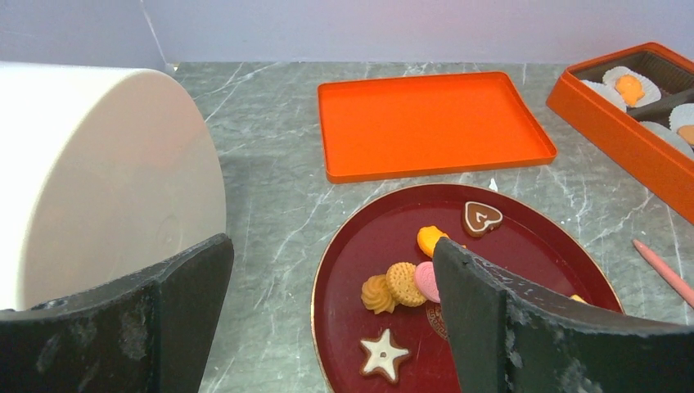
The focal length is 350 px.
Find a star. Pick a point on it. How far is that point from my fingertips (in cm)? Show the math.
Where the fingertips would meet: at (331, 240), depth ~ 14.9 cm
Star: at (386, 355), depth ~ 32.5 cm
Forward = object depth - fingertip depth = 32.5 - 14.9 = 17.6 cm
Right of the fingertips ~ 4.4 cm
Down from the fingertips ~ 12.7 cm
Total distance = sqrt(forward**2 + right**2 + down**2) = sqrt(17.6**2 + 4.4**2 + 12.7**2) = 22.1 cm
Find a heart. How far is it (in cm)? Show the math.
Position in the image: (483, 216)
Opposite edges: (463, 215), (497, 226)
Span in the image = sqrt((497 - 463)**2 + (226 - 215)**2) = 36 px
Real span ~ 4.0 cm
Distance = focal length * real span / span in the image = 350 * 4.0 / 36 = 38.9 cm
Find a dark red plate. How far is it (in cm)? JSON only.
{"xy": [529, 246], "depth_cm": 40.7}
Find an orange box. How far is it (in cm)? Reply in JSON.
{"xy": [646, 155], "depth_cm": 44.7}
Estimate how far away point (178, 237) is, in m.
0.28
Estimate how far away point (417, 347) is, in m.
0.34
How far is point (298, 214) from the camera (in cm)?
43.7
